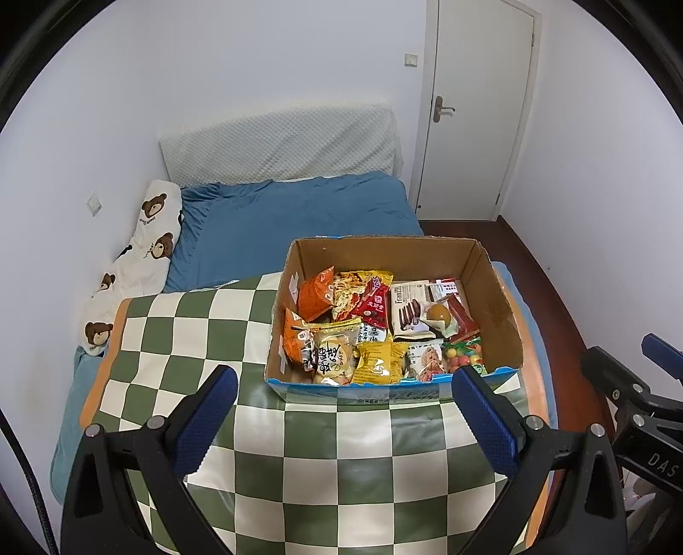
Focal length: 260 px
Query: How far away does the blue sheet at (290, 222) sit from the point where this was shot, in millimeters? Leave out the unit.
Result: 1237
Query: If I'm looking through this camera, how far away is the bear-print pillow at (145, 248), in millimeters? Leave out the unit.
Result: 1010
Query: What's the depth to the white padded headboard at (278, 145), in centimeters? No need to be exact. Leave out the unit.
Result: 140
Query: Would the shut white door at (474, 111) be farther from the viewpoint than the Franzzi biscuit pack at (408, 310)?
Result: yes
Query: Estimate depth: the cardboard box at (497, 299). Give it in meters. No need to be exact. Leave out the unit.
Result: 0.37
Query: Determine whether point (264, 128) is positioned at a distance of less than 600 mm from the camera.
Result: no
